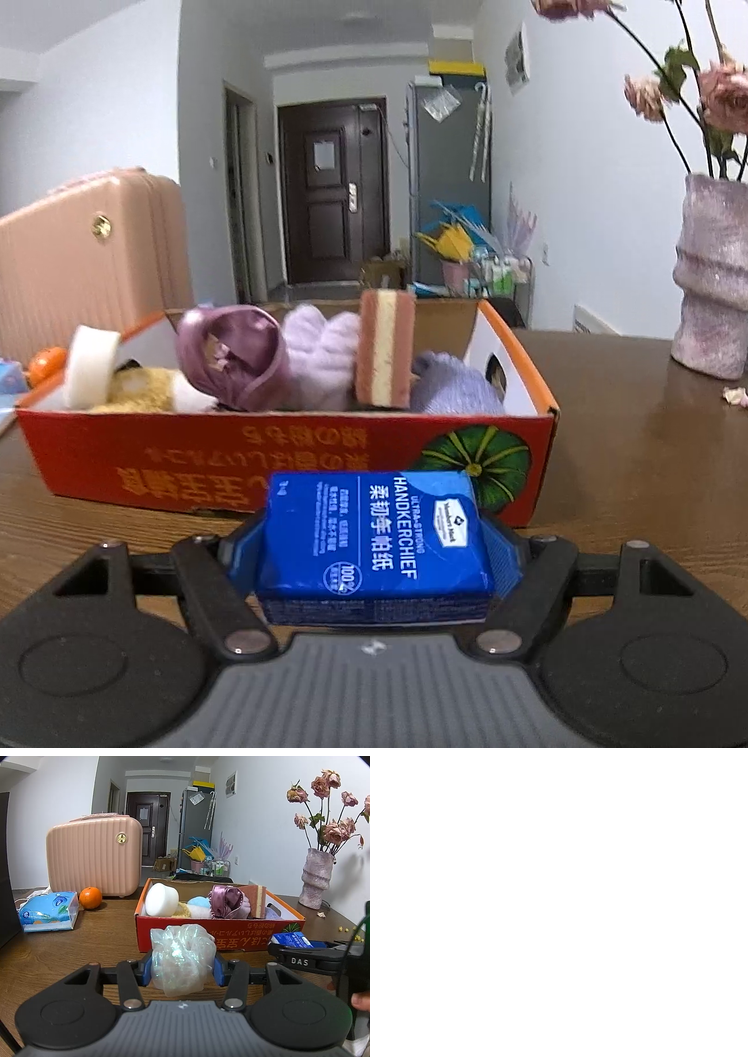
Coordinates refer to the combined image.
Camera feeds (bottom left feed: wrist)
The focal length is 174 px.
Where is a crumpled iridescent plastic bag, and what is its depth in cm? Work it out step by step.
Position in the image: (182, 960)
Endpoints: (152, 960), (213, 960)
Apparent size = 213 - 152 = 61 px
Actual size ≈ 4.4 cm
Distance from the camera = focal length * actual size / apparent size = 174 * 4.4 / 61 = 12.6 cm
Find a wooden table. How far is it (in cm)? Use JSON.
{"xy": [70, 953], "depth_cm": 24.8}
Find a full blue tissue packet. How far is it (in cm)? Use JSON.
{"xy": [49, 912], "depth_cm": 27.5}
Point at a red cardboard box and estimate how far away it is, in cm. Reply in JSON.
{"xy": [219, 933], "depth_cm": 27.2}
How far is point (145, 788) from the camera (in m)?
3.579
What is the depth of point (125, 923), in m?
0.359
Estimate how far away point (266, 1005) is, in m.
0.054
